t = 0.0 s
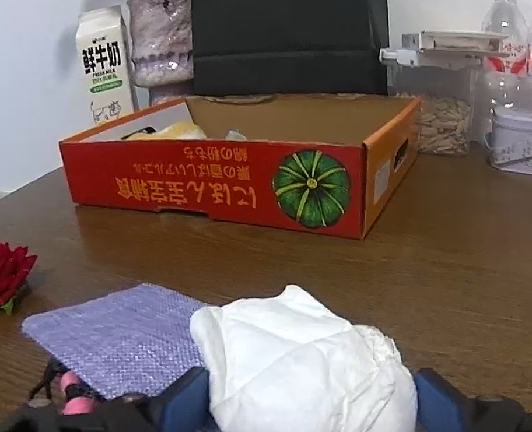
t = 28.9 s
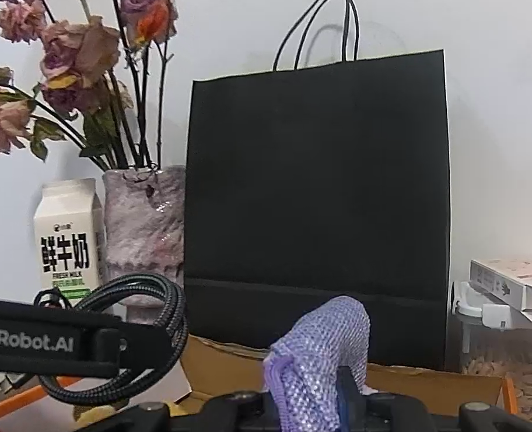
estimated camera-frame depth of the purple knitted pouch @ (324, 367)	0.110 m
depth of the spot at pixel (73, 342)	0.121 m
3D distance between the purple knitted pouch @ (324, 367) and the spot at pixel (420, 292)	0.238 m
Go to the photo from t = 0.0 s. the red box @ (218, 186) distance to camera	0.343 m
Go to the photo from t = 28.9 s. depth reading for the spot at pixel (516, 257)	0.389 m
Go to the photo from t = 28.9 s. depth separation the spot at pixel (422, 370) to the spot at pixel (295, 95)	0.068 m
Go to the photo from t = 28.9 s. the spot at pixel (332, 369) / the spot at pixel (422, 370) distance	0.235 m
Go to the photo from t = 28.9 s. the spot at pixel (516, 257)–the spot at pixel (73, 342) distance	0.413 m
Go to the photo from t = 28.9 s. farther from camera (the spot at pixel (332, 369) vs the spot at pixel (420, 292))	the spot at pixel (420, 292)
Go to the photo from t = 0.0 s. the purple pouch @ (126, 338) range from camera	0.190 m
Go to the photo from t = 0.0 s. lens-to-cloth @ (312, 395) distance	0.112 m
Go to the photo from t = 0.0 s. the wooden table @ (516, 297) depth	0.225 m
